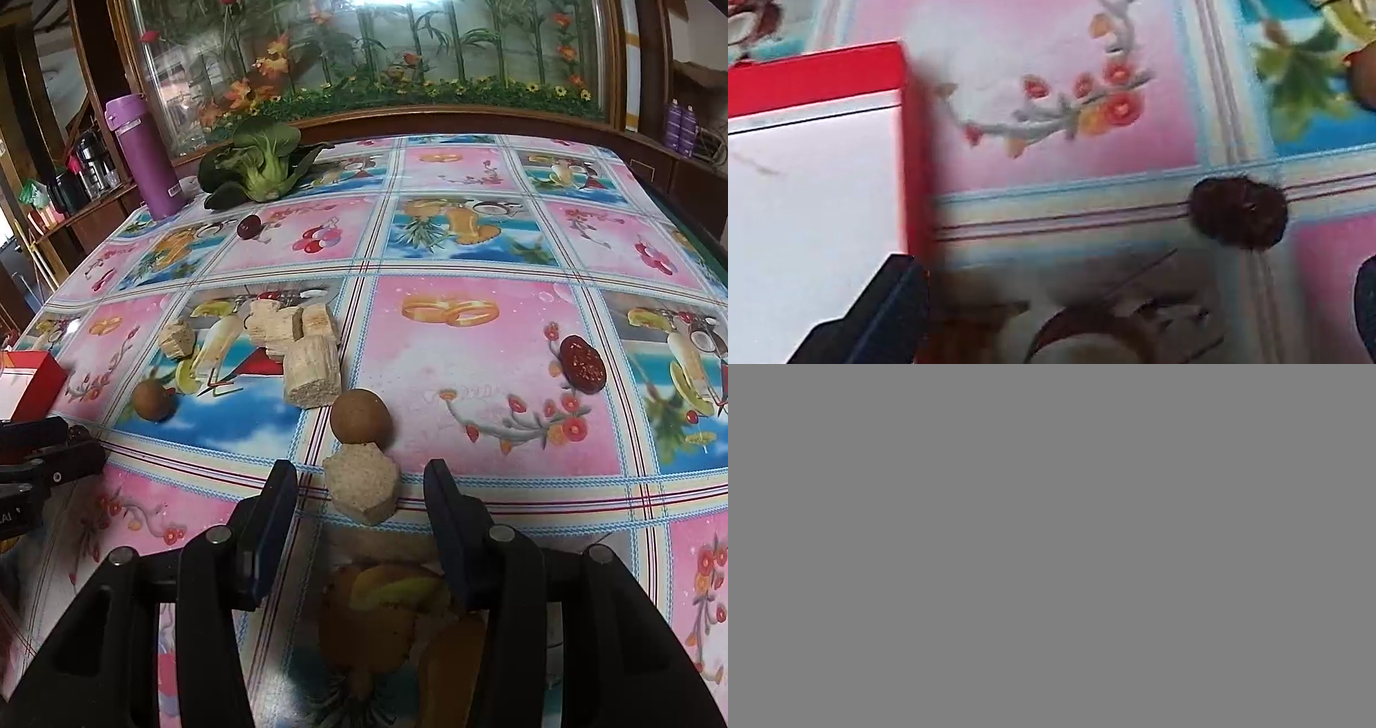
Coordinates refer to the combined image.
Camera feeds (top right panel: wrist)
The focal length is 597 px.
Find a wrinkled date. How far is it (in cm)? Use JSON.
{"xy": [1237, 212], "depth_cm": 14.9}
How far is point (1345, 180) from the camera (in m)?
0.165
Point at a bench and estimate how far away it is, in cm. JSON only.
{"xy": [1050, 9], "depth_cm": 20.5}
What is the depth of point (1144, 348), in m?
0.144
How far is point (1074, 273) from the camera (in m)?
0.156
